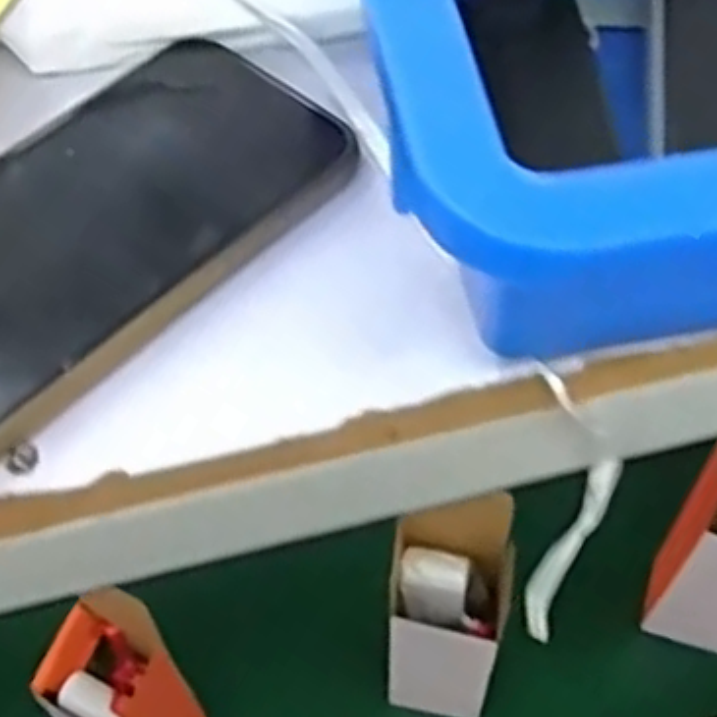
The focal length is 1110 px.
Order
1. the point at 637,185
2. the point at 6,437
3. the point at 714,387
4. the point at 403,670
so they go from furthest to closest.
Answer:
the point at 403,670, the point at 714,387, the point at 6,437, the point at 637,185

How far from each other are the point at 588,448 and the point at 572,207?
0.421ft

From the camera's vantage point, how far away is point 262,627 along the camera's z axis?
0.780 meters

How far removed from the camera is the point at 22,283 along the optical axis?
0.295 metres

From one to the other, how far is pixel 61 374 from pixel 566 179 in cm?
13.6

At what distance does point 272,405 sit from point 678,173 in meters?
0.120

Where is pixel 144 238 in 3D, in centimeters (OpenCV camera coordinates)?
(-5.7, -3.2, 29.7)

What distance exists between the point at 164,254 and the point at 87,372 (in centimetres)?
3.9

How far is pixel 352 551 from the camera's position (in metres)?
0.767

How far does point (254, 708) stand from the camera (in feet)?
2.630

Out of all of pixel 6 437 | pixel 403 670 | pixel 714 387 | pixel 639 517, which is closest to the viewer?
pixel 6 437

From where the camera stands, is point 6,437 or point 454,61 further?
point 6,437

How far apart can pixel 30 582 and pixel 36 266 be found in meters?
0.085

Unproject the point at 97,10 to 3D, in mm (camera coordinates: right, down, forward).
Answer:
(-78, -104, 335)

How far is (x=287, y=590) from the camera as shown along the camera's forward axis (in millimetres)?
774

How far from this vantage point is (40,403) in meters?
0.271

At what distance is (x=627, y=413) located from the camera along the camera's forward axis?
30.1 cm

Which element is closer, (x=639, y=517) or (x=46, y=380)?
(x=46, y=380)

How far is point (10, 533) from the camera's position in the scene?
274 mm

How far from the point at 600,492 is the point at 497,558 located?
1.097 feet

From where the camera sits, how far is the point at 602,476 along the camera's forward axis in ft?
1.036

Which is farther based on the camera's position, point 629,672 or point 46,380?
point 629,672

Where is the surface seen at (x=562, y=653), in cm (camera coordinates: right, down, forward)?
(15.6, 22.5, 84.2)
